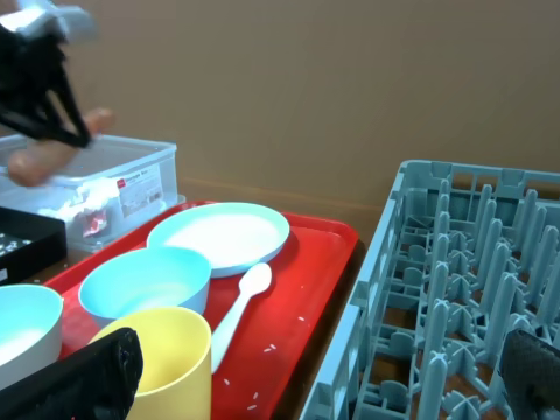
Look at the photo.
- Do you know how far the fingertips are from the cup at pixel (174, 330)?
- 20.1 centimeters
- quick check: the blue bowl at pixel (155, 278) left or right of the tool tip
- left
- tcp to the blue bowl at pixel (155, 278) along the approach axis, how far
- 26.8 centimeters
